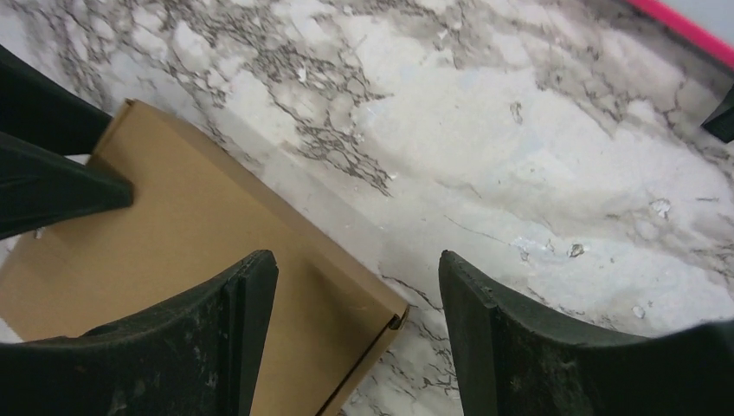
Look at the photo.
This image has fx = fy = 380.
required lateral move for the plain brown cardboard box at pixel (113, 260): Left
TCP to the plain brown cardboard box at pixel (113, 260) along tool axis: 2.2 centimetres
